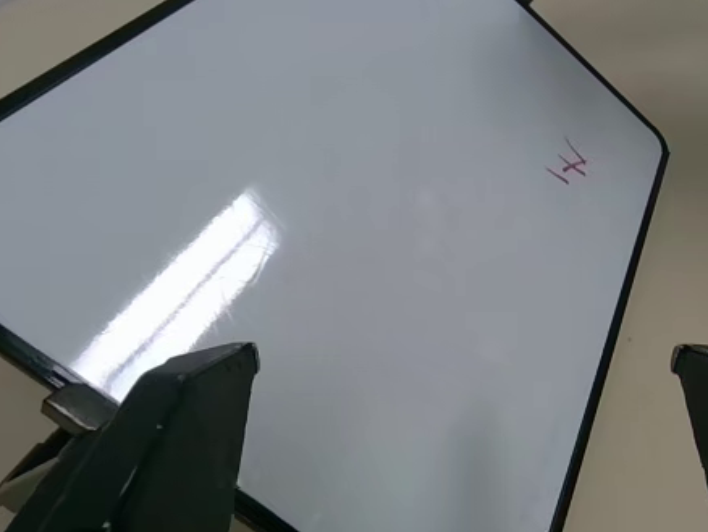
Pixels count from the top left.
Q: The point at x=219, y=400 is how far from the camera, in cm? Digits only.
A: 8.6
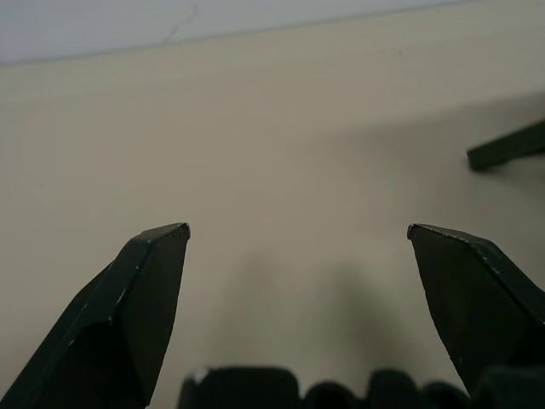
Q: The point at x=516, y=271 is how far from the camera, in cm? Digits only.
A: 6.7
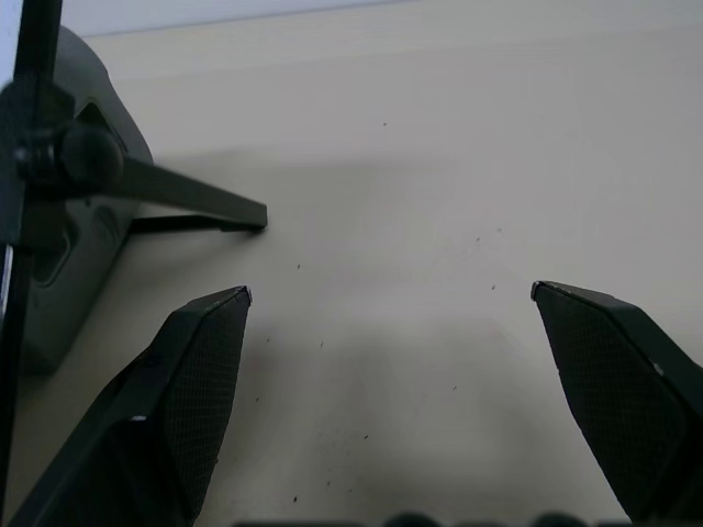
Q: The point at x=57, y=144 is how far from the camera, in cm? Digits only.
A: 7.0
